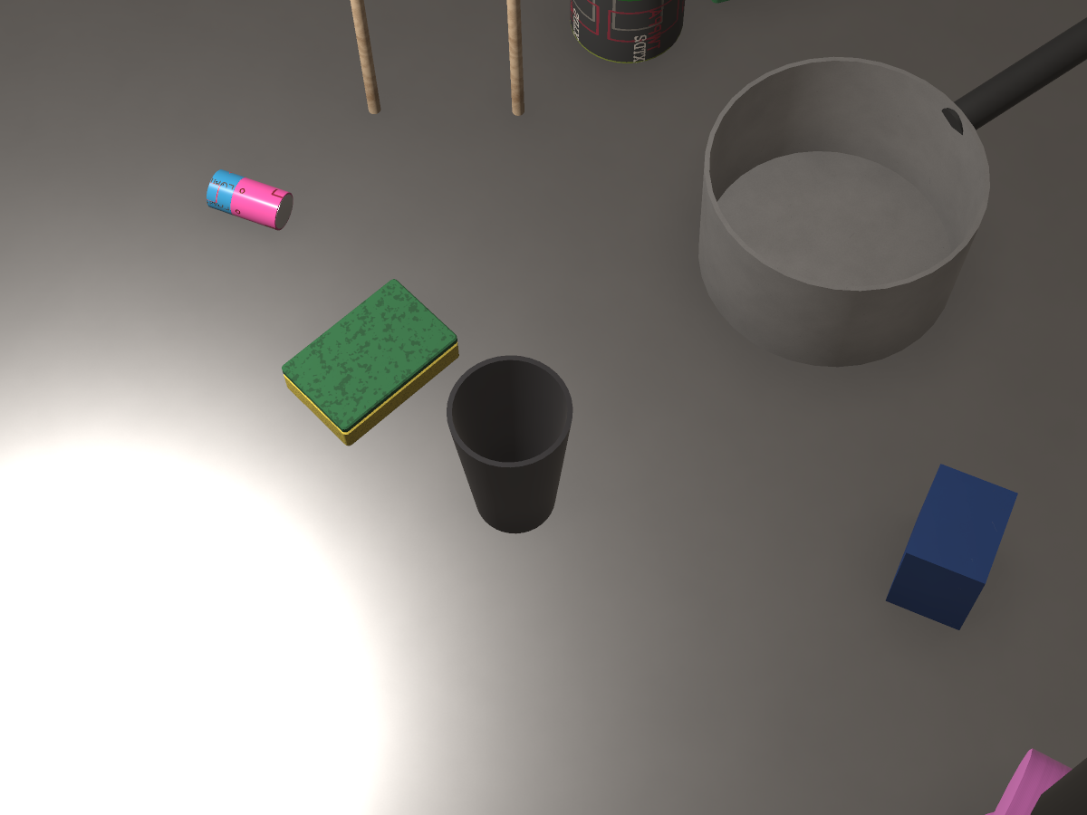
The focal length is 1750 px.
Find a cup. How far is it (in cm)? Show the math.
Pixel: (511, 429)
Endpoints: (461, 461), (571, 423)
Span in pixels = sqrt((571 - 461)^2 + (461 - 423)^2) = 116 px
True span: about 6.5 cm
Distance from the camera = focal length * true span / span in pixels = 1750 * 6.5 / 116 = 98.1 cm
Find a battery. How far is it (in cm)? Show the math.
Pixel: (249, 199)
Endpoints: (208, 185), (290, 213)
Span in pixels = sqrt((290 - 208)^2 + (213 - 185)^2) = 87 px
True span: about 5.5 cm
Distance from the camera = focal length * true span / span in pixels = 1750 * 5.5 / 87 = 110.6 cm
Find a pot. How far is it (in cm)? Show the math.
Pixel: (851, 200)
Endpoints: (881, 63), (922, 335)
Span in pixels = sqrt((922 - 881)^2 + (335 - 63)^2) = 275 px
True span: about 17.1 cm
Distance from the camera = focal length * true span / span in pixels = 1750 * 17.1 / 275 = 108.8 cm
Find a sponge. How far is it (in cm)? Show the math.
Pixel: (370, 361)
Endpoints: (311, 410), (430, 311)
Span in pixels = sqrt((430 - 311)^2 + (410 - 311)^2) = 155 px
True span: about 9.6 cm
Distance from the camera = focal length * true span / span in pixels = 1750 * 9.6 / 155 = 108.4 cm
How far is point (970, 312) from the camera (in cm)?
111.1
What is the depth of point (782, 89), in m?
1.10
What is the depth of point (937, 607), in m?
1.00
